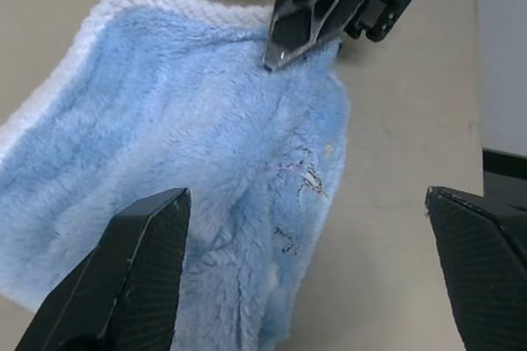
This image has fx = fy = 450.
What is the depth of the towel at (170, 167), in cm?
17.7
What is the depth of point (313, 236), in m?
0.17
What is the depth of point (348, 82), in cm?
24.5
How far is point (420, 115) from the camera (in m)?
0.23
